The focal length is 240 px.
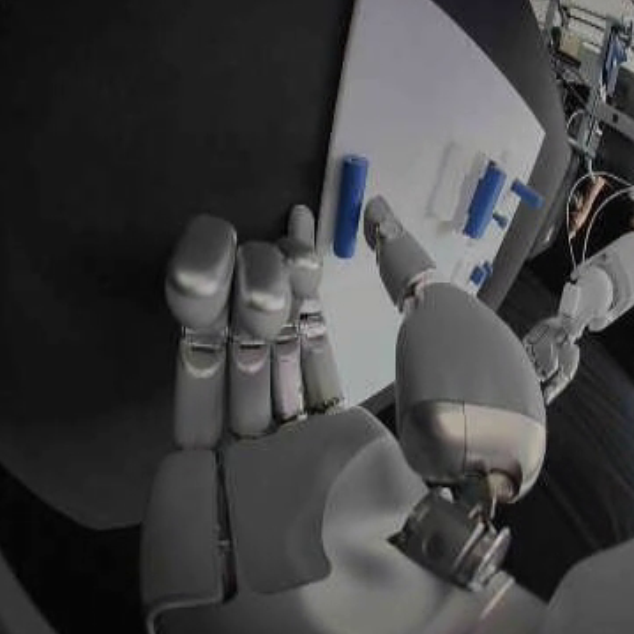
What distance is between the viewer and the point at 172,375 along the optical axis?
0.158 m

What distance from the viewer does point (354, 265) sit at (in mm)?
178

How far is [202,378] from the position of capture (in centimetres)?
8.2

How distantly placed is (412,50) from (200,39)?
120 mm

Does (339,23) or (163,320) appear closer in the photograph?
(339,23)

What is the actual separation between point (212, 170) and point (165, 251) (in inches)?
1.71

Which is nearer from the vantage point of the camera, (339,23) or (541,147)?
(339,23)

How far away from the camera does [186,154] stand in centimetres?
8.8

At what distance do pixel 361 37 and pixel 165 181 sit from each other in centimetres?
11.5

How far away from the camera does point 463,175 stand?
0.177 meters

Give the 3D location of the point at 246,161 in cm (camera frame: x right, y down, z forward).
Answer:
(-3.6, -6.0, 10.3)

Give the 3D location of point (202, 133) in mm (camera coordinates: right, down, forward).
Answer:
(-54, -64, 86)

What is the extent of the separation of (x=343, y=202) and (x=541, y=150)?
41.4 cm

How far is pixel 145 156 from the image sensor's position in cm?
8.0

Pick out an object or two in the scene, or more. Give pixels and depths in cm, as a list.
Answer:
- peg (352, 203): 12.8 cm

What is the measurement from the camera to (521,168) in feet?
0.751

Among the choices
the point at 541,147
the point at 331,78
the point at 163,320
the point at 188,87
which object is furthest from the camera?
the point at 541,147

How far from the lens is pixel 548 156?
0.266m
